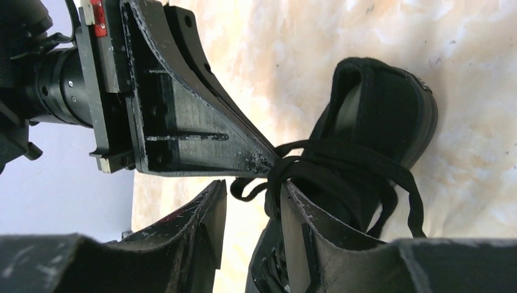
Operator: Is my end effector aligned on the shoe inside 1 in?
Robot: No
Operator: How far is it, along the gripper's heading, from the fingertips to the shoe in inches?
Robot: 0.5 in
